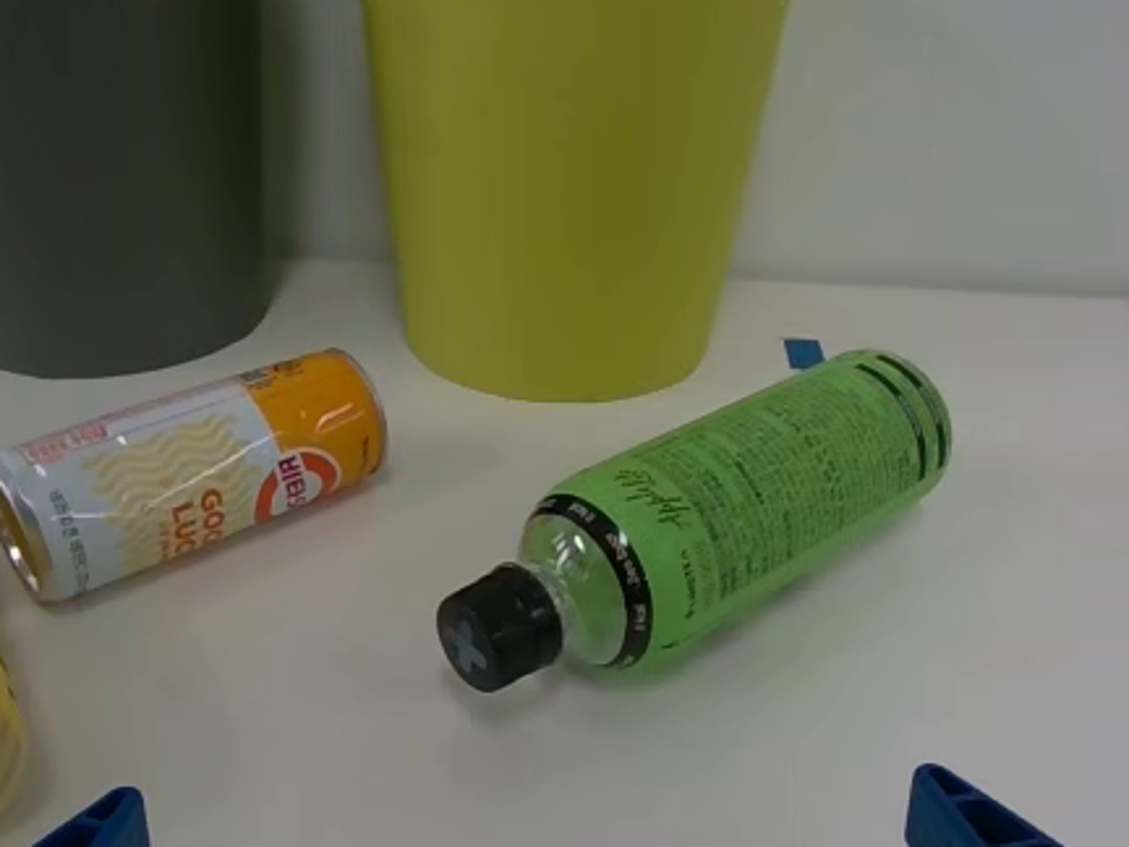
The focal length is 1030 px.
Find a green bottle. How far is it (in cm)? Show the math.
Pixel: (733, 505)
Endpoints: (647, 443), (743, 616)
Span in pixels = √((743 - 647)² + (616 - 443)²) = 198 px
Actual span ≈ 6.2 cm
Distance = focal length × actual span / span in pixels = 1030 × 6.2 / 198 = 32.3 cm
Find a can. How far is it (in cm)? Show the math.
Pixel: (179, 471)
Endpoints: (1, 541), (375, 398)
Span in pixels = √((375 - 1)² + (541 - 398)²) = 400 px
Actual span ≈ 13.6 cm
Distance = focal length × actual span / span in pixels = 1030 × 13.6 / 400 = 35.0 cm
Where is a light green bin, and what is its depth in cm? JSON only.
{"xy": [571, 103], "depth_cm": 39.3}
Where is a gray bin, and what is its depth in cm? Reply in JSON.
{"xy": [90, 90], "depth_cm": 41.2}
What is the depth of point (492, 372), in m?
0.476
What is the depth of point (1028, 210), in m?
0.592
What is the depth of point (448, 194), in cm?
43.2
